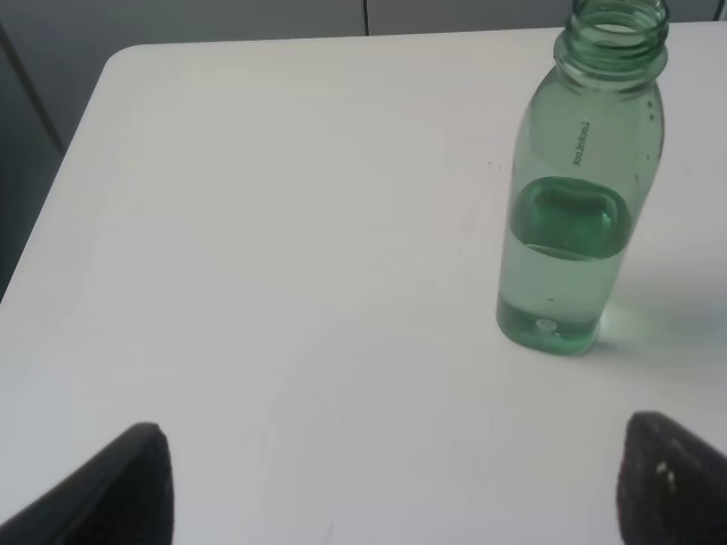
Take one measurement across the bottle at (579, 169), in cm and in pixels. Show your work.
Physical span ≈ 6.4 cm
Opposite edges: (515, 153), (650, 187)
Span in the image = sqrt((650 - 515)^2 + (187 - 153)^2) = 139 px
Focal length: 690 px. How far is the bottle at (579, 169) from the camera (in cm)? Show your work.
Depth = focal length * physical span / span in the image = 690 * 6.4 / 139 = 31.8 cm
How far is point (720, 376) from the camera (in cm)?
41.2
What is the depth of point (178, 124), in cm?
59.7
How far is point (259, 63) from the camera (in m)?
0.65
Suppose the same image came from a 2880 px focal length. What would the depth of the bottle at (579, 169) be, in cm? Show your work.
Depth = focal length * physical span / span in the image = 2880 * 6.4 / 139 = 132.6 cm
